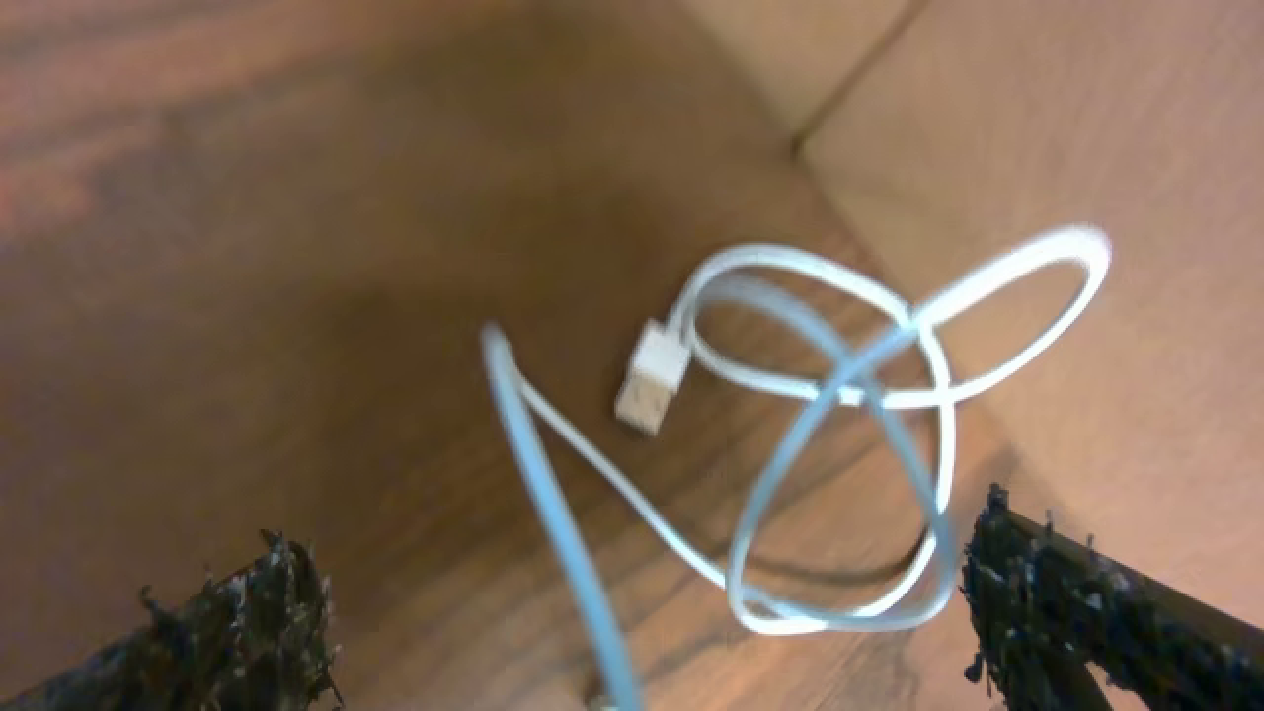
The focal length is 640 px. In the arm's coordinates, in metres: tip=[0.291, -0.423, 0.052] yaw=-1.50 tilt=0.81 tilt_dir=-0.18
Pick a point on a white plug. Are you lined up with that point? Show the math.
White plug: at (660, 356)
Where the gripper would land if it went straight down: (559, 585)
Offset right in the image ≈ 0.023 m
Offset up in the image ≈ 0.056 m
Image right, in the arm's axes = (cos(yaw), sin(yaw)) = (cos(-1.50), sin(-1.50)) = (0.071, -0.997)
Image up, in the arm's axes = (-sin(yaw), cos(yaw)) = (0.997, 0.071)
Move = offset right × image right + offset up × image up = 0.023 × (0.071, -0.997) + 0.056 × (0.997, 0.071) = (0.057, -0.019) m
Goal = tip + move = (0.291, -0.423) + (0.057, -0.019) = (0.348, -0.442) m
Length of the move = √(0.057² + (-0.019)²) = 0.060 m
Lined up (within 0.02 m)? 0.060 ≥ 0.02, so no
